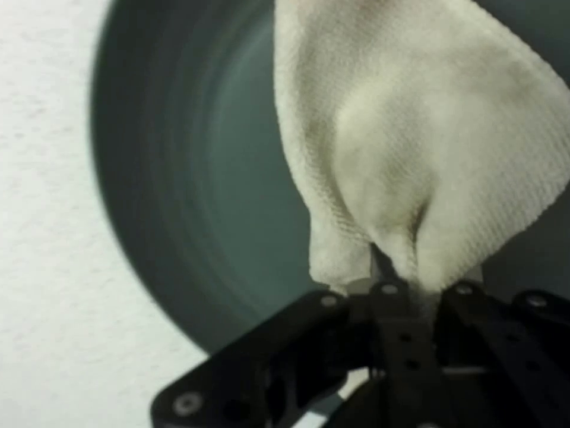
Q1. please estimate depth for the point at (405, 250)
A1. 14.0 cm

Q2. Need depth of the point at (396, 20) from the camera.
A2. 14.4 cm

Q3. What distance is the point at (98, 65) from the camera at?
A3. 18.1 cm

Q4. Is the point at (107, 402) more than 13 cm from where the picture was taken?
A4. yes

